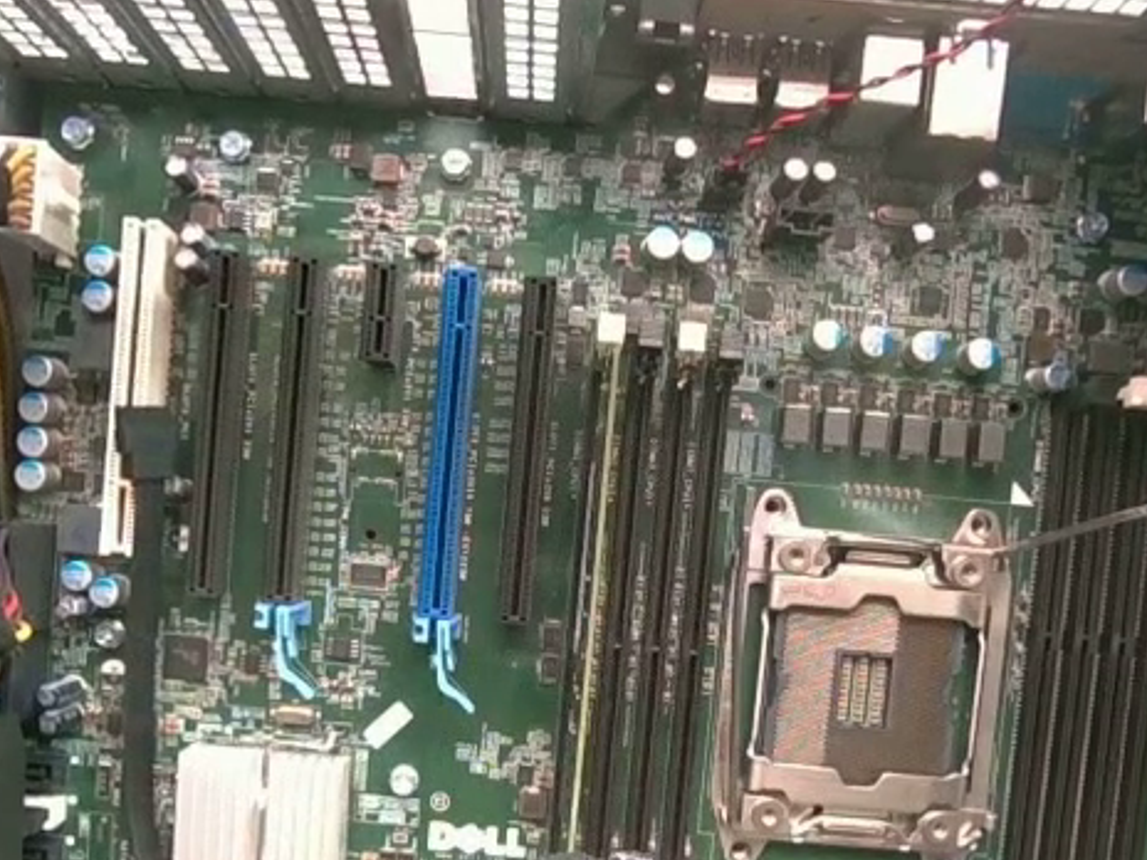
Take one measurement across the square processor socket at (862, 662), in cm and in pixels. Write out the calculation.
True span: about 8.4 cm
Edges: (847, 845), (873, 535)
Span in the image = sqrt((873 - 847)^2 + (845 - 535)^2) = 311 px
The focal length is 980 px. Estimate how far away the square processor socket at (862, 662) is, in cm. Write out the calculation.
Depth = focal length * true span / span in the image = 980 * 8.4 / 311 = 26.5 cm
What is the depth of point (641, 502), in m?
0.259
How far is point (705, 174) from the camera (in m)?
0.257
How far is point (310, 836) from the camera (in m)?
0.258
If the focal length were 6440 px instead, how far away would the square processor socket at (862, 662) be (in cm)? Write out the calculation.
Depth = focal length * true span / span in the image = 6440 * 8.4 / 311 = 173.9 cm
